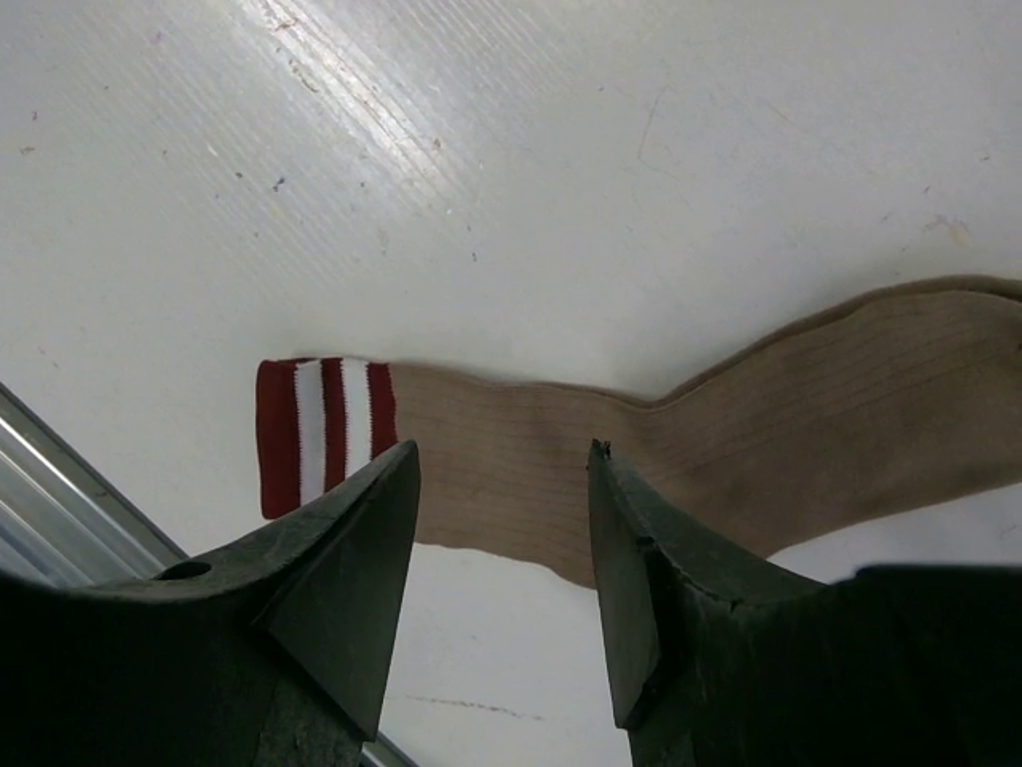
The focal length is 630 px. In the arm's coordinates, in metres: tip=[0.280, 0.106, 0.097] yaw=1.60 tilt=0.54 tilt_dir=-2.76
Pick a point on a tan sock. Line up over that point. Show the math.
Tan sock: pixel (799, 416)
Spot straight below the gripper: (561, 345)
Gap right in the image ≈ 0.083 m
Gap up in the image ≈ -0.018 m
Image right, in the arm's axes = (cos(yaw), sin(yaw)) = (cos(1.60), sin(1.60)) = (-0.029, 1.000)
Image up, in the arm's axes = (-sin(yaw), cos(yaw)) = (-1.000, -0.029)
Move = gap right × image right + gap up × image up = 0.083 × (-0.029, 1.000) + (-0.018) × (-1.000, -0.029) = (0.016, 0.084) m
Goal = tip + move = (0.280, 0.106) + (0.016, 0.084) = (0.296, 0.190) m
Length of the move = √(0.016² + 0.084²) = 0.086 m
Lined up to begin with (within 0.02 m)? 0.086 ≥ 0.02, so no
